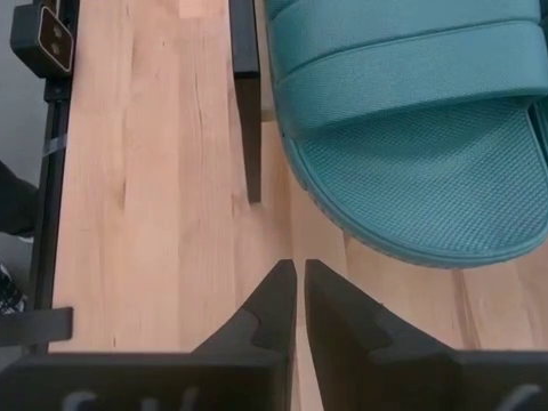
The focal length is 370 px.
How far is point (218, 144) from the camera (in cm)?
33.1
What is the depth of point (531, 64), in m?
0.122
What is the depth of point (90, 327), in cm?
29.1
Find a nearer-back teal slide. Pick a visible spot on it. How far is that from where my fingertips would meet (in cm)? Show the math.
Where the fingertips would meet: at (305, 271), depth ~ 10.9 cm
Nearer-back teal slide: at (412, 78), depth ~ 12.2 cm
Forward = object depth - fingertip depth = 12.2 - 10.9 = 1.3 cm
Right of the fingertips ~ 3.7 cm
Down from the fingertips ~ -6.2 cm
Straight-line distance = sqrt(forward**2 + right**2 + down**2) = sqrt(1.3**2 + 3.7**2 + (-6.2)**2) = 7.3 cm
